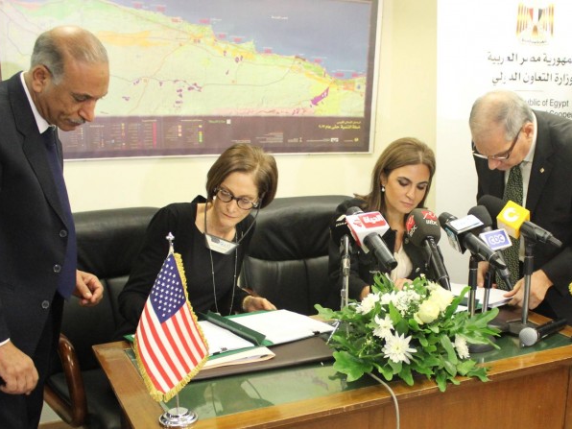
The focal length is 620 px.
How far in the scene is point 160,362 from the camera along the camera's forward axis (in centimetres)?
145

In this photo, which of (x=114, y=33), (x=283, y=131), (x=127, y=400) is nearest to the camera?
(x=127, y=400)

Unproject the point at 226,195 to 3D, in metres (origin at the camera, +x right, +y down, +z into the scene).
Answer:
(-0.21, -0.07, 2.25)

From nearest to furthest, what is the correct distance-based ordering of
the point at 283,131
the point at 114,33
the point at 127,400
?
the point at 127,400
the point at 114,33
the point at 283,131

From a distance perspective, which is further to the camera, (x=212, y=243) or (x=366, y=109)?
(x=366, y=109)

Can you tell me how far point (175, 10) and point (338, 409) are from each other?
2.08 m

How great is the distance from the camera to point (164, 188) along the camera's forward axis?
3.09 m

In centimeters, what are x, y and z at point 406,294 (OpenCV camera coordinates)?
(33, 22, 173)

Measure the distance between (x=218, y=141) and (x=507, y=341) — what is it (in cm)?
172

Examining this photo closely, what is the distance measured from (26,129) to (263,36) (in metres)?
1.78

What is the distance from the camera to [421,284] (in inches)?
70.2

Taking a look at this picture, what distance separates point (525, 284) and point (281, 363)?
3.03ft

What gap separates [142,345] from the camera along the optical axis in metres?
1.47

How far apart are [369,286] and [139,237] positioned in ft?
3.08

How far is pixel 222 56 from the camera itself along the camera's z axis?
3.07 meters

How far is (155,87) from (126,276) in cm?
94

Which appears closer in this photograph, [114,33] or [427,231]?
[427,231]

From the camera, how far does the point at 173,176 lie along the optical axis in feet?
10.2

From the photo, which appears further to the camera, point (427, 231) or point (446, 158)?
point (446, 158)

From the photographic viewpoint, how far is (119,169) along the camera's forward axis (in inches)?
116

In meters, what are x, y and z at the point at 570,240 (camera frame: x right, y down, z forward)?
(1.15, 0.10, 2.53)

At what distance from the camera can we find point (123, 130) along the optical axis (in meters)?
2.91

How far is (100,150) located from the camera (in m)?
2.88
